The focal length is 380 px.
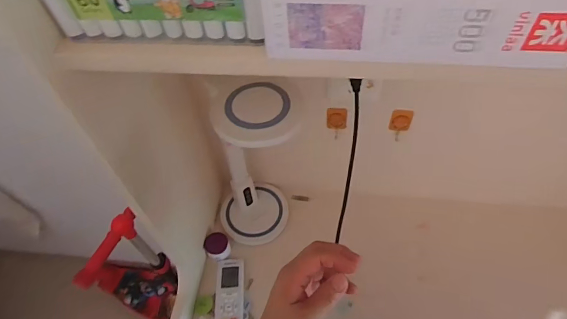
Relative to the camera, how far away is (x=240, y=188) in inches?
29.46

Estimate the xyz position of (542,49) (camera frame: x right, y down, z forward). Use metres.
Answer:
(0.182, -0.077, 0.267)

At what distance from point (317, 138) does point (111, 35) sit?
520 mm

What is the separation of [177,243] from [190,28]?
0.433 metres

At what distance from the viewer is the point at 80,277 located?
0.738m

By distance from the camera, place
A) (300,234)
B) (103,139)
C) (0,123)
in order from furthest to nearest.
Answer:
(0,123), (300,234), (103,139)

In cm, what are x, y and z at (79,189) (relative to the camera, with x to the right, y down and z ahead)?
(-73.6, 11.0, 136.9)

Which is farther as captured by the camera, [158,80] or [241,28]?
[158,80]

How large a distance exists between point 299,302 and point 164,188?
0.293m

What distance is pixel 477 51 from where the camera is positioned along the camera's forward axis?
0.896 ft

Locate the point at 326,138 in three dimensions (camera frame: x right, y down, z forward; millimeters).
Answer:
(90, -44, 791)

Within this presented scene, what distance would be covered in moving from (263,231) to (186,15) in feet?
1.823

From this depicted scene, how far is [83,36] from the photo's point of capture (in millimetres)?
327

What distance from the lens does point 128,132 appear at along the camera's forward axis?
46.1 cm

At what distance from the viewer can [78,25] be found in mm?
316

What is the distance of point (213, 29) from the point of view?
308 millimetres

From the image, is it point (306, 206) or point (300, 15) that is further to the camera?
point (306, 206)

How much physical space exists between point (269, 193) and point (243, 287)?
20.5 cm

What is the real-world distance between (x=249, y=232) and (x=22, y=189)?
752mm

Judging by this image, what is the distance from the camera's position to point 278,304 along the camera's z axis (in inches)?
14.89

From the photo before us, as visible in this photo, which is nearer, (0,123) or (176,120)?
(176,120)

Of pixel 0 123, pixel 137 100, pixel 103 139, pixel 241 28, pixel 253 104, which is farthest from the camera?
pixel 0 123

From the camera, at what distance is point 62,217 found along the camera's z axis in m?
1.376
